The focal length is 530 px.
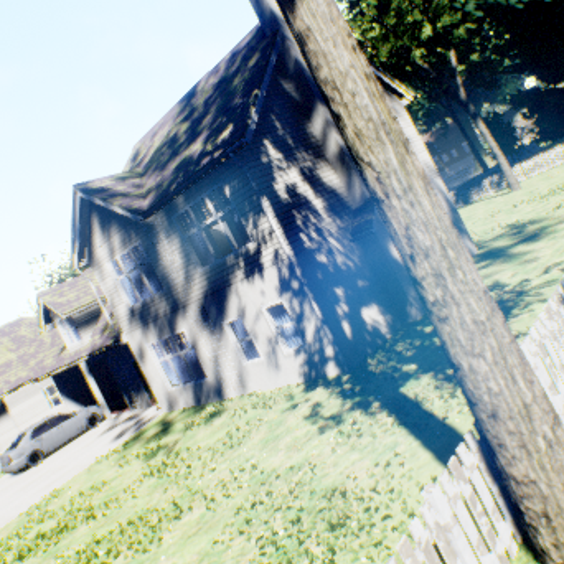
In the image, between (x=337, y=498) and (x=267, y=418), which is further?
(x=267, y=418)

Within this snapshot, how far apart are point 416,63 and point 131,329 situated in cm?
2671

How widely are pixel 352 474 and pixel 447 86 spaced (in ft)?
106

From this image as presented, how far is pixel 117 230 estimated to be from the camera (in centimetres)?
1916

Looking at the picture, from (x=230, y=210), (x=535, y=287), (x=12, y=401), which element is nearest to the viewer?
(x=535, y=287)

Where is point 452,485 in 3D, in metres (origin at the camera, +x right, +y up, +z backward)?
(1.64, -1.94, -5.32)

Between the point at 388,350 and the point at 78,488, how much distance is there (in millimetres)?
10574

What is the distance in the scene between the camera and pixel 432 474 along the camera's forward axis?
7.97m

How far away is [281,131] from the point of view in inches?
613

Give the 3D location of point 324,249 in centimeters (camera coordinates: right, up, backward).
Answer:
(119, 98, -1530)

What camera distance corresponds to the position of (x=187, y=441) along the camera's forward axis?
16.1 meters

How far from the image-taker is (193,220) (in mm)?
16384

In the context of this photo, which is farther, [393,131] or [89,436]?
[89,436]

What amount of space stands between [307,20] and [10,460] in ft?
80.8

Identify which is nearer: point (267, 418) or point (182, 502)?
point (182, 502)

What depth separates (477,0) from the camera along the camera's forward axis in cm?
3170

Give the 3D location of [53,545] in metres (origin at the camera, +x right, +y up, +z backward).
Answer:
(-5.49, -6.24, -13.10)

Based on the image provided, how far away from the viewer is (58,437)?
2503 cm

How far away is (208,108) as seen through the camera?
58.1 ft

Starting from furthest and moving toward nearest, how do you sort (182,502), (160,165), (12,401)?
(12,401), (160,165), (182,502)

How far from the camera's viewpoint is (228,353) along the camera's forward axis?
58.2 ft

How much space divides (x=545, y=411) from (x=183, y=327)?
14933mm

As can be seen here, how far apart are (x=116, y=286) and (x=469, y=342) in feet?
57.8
